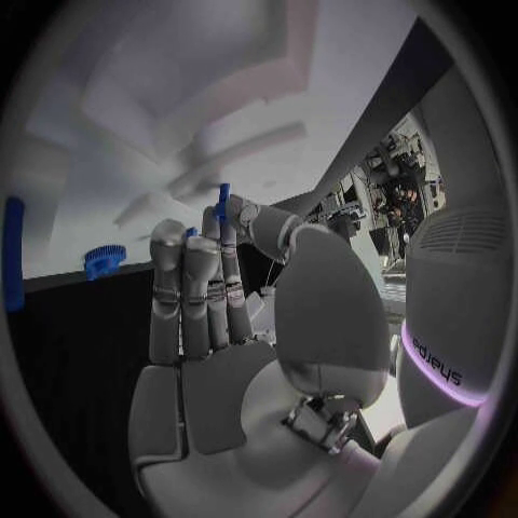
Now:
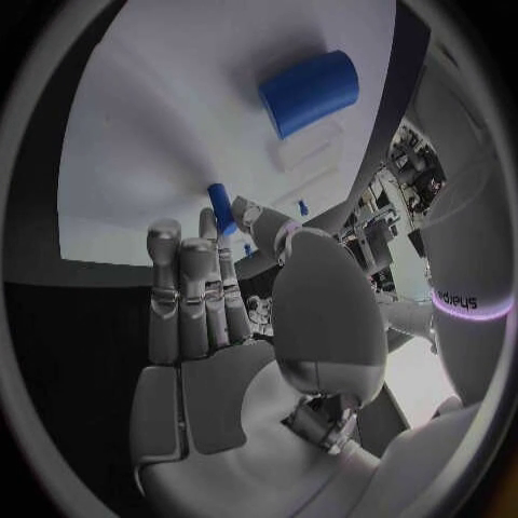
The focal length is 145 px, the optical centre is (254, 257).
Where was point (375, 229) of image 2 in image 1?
[339, 221]
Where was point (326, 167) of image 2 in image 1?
[277, 121]
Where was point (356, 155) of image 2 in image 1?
[345, 118]
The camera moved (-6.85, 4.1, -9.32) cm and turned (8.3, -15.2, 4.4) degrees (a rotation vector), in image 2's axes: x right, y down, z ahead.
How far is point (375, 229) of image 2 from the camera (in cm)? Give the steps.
Match in image 1: (339, 221)
Lens distortion: too large to triangulate
Depth: about 108.6 cm
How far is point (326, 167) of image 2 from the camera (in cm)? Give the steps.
Match in image 1: (277, 121)
Lens distortion: too large to triangulate
Depth: about 17.0 cm
